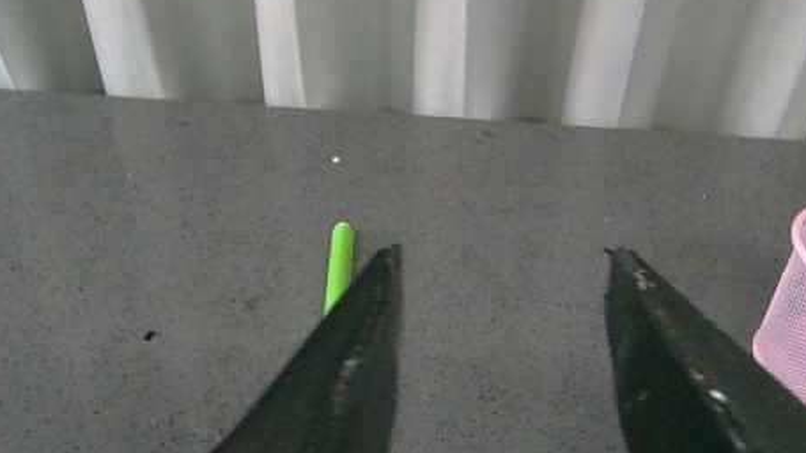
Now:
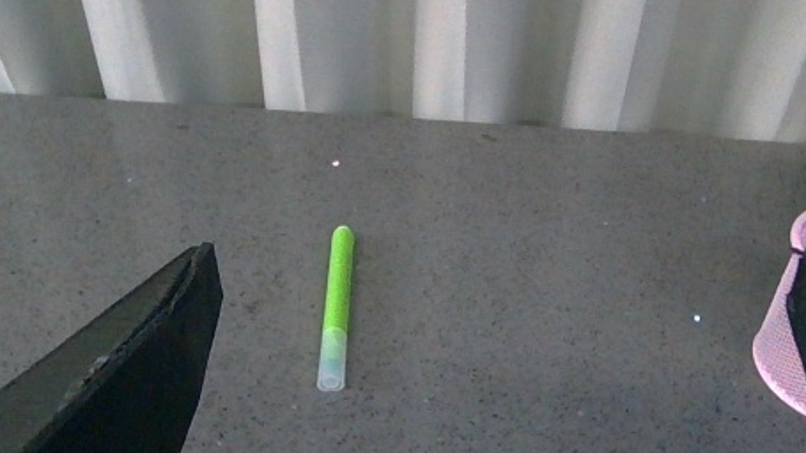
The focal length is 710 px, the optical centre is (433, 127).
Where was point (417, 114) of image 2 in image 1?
[417, 110]
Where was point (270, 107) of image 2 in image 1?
[270, 103]
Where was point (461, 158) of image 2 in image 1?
[461, 155]
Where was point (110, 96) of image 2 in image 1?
[110, 92]
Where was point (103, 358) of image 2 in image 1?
on the gripper
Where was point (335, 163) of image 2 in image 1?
[335, 159]
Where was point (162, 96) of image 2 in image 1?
[161, 92]
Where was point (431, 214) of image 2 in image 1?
[431, 211]
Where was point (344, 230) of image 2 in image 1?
[344, 227]
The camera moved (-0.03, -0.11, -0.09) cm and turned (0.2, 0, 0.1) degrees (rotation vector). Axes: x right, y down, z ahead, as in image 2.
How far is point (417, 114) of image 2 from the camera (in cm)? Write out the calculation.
In image 1: (417, 110)
Lens distortion: small
With the camera's turn undone = (417, 110) rotated by (-0.2, 0, -0.1) degrees = (417, 113)
Disparity in y = 113 - 114 = -1 px, too small to triangulate
Estimated depth ≈ 70.0 cm
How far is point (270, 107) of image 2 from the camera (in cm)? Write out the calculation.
In image 1: (270, 103)
Lens distortion: small
With the camera's turn undone = (270, 103) rotated by (-0.2, 0, -0.1) degrees = (270, 106)
Disparity in y = 106 - 107 = -1 px, too small to triangulate
Estimated depth ≈ 69.8 cm
